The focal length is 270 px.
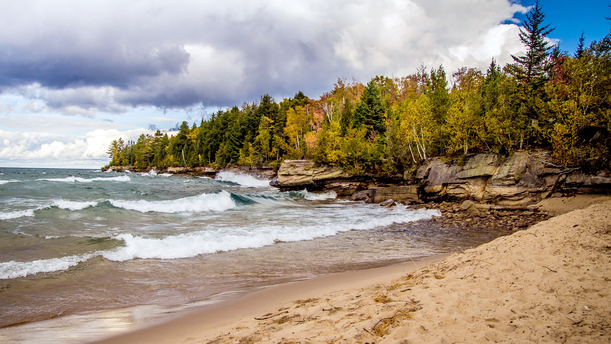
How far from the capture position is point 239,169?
2335 inches

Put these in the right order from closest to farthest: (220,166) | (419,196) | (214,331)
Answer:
1. (214,331)
2. (419,196)
3. (220,166)

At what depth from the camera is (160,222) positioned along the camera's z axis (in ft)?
47.5

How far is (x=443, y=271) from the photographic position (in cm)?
549

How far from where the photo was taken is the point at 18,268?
23.3 feet

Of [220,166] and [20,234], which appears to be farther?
[220,166]

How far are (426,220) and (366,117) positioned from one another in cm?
2609

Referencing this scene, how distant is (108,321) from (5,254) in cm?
682

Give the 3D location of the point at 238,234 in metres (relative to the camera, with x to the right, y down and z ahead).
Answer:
(-2.93, 2.73, 11.54)

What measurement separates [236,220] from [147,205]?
24.8 ft

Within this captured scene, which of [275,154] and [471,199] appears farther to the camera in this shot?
[275,154]

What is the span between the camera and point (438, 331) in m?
3.15

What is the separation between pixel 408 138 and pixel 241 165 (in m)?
40.3

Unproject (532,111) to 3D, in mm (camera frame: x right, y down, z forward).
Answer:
(18725, -4940, 21844)

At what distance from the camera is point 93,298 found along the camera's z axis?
582 cm

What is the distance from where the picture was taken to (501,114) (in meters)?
22.1

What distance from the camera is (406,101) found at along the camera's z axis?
130 ft

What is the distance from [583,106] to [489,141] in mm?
6241

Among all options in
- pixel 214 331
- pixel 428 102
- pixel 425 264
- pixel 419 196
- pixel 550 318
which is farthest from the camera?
pixel 428 102

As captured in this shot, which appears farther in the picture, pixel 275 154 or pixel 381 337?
pixel 275 154

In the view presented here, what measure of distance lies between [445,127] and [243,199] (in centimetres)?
2035

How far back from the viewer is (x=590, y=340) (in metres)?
2.62

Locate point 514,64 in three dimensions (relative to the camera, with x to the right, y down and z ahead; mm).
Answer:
(21315, -10925, 27062)
